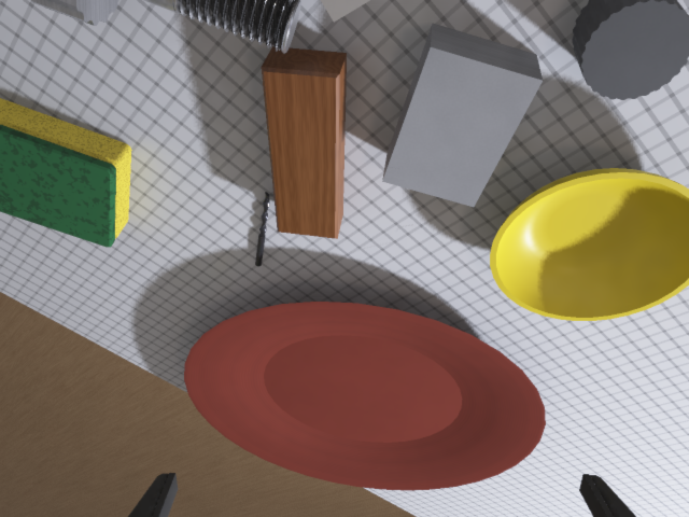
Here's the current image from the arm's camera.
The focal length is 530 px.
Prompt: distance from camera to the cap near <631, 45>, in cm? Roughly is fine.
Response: 18 cm

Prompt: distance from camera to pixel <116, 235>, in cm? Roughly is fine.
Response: 30 cm

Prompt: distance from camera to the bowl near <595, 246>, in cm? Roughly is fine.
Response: 27 cm

